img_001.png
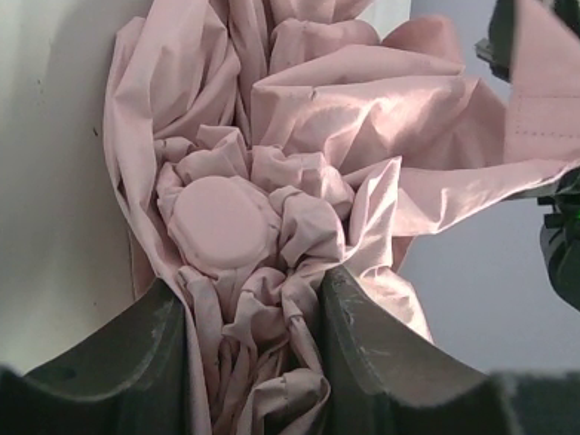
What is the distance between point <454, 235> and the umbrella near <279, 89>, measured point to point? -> 0.715 m.
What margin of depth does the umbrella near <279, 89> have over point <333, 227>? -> 0.027 m.
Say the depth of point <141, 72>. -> 0.132 m.
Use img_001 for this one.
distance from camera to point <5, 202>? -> 0.117 m.
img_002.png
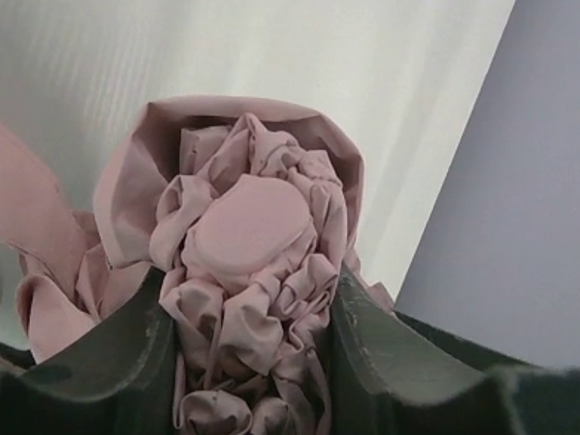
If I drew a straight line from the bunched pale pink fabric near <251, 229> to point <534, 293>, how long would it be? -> 0.748 m.
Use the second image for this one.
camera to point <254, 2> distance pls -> 0.245 m.
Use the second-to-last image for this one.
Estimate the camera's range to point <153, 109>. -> 0.138 m.
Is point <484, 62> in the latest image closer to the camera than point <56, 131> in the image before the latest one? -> No.
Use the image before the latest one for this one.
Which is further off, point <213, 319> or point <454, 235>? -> Point <454, 235>.
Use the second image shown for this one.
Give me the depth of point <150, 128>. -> 0.122 m.
